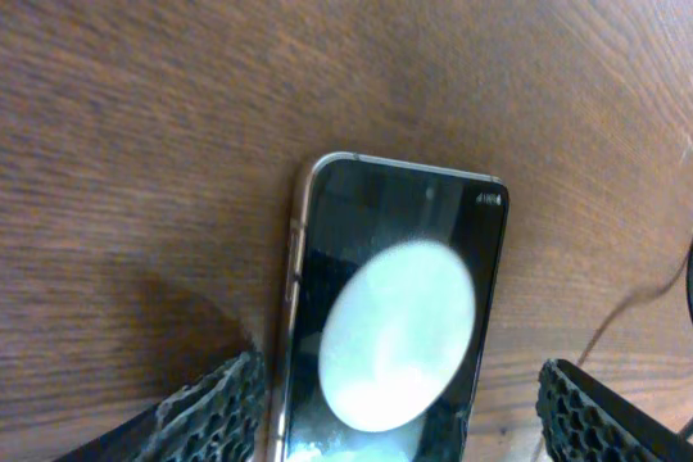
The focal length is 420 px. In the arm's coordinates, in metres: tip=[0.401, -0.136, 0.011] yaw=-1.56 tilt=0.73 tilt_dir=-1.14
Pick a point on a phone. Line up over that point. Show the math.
Phone: pixel (384, 211)
Where the gripper would land: (360, 350)
Offset right in the image ~ 0.007 m
Offset up in the image ~ 0.036 m
Image right, in the arm's axes = (cos(yaw), sin(yaw)) = (cos(-1.56), sin(-1.56)) = (0.011, -1.000)
Image up, in the arm's axes = (-sin(yaw), cos(yaw)) = (1.000, 0.011)
Move = offset right * image right + offset up * image up = 0.007 * (0.011, -1.000) + 0.036 * (1.000, 0.011) = (0.036, -0.007) m
Target = tip + move = (0.401, -0.136) + (0.036, -0.007) = (0.437, -0.143) m
Length of the move = sqrt(0.036**2 + (-0.007)**2) = 0.037 m
Lined up already (within 0.02 m)? 0.037 >= 0.02, so no
